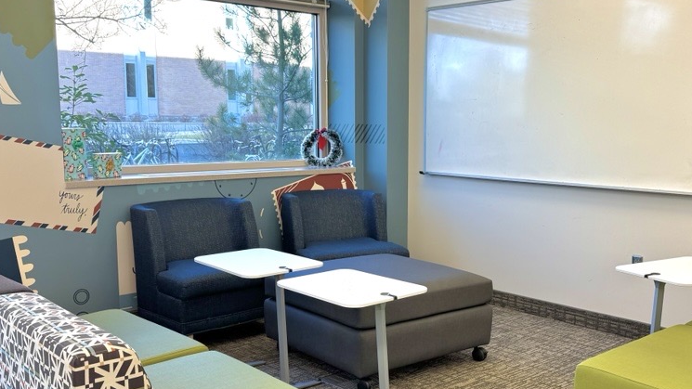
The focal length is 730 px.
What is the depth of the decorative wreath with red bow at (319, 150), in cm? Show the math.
Opposite edges: (300, 147), (343, 147)
Actual span ~ 32.5 cm
Span in the image = 343 - 300 = 43 px
Depth = focal length * actual span / span in the image = 730 * 32.5 / 43 = 551.7 cm
